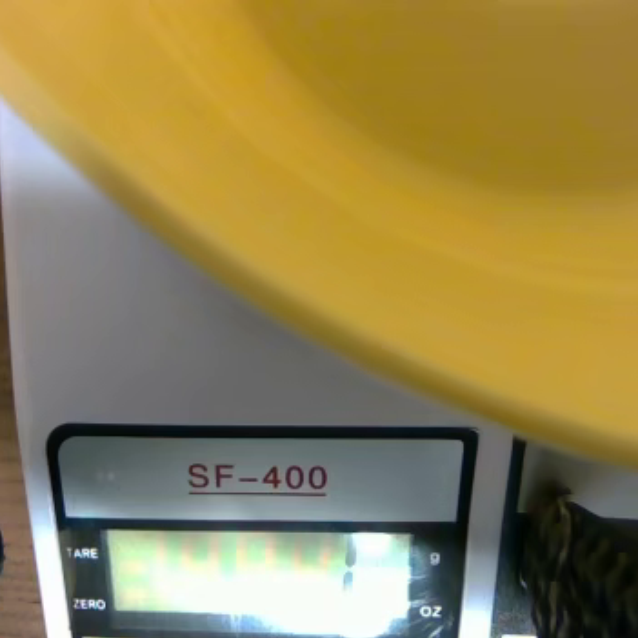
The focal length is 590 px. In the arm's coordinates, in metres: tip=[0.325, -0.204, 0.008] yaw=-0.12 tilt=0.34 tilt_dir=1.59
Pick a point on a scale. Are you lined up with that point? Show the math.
Scale: pixel (275, 506)
Going straight down, the gripper lands at: (263, 534)
Gap right in the image: about 0.002 m
Gap up in the image: about 0.004 m
Image right, in the arm's axes = (cos(yaw), sin(yaw)) = (cos(-0.12), sin(-0.12)) = (0.993, -0.120)
Image up, in the arm's axes = (-sin(yaw), cos(yaw)) = (0.120, 0.993)
Move = gap right * image right + gap up * image up = 0.002 * (0.993, -0.120) + 0.004 * (0.120, 0.993) = (0.002, 0.004) m
Target = tip + move = (0.325, -0.204) + (0.002, 0.004) = (0.327, -0.200) m
Distance to move = sqrt(0.002^2 + 0.004^2) = 0.004 m
Lined up (within 0.02 m)? 0.004 < 0.02, so yes
